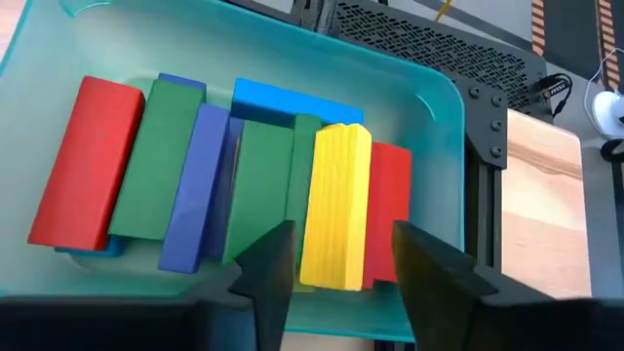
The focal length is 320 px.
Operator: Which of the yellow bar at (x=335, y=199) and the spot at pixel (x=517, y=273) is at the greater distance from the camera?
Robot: spot at pixel (x=517, y=273)
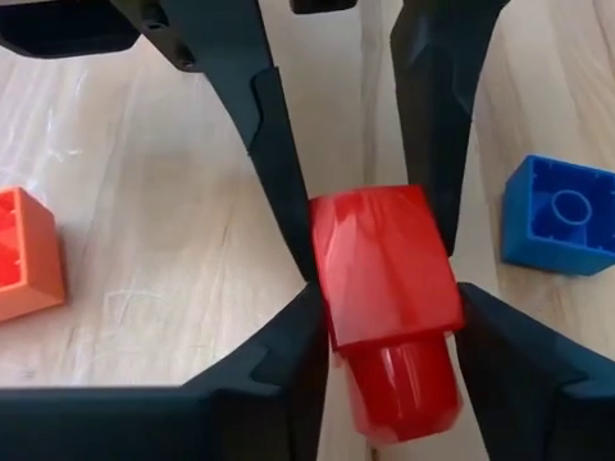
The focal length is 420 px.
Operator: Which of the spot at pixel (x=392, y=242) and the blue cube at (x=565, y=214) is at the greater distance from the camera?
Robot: blue cube at (x=565, y=214)
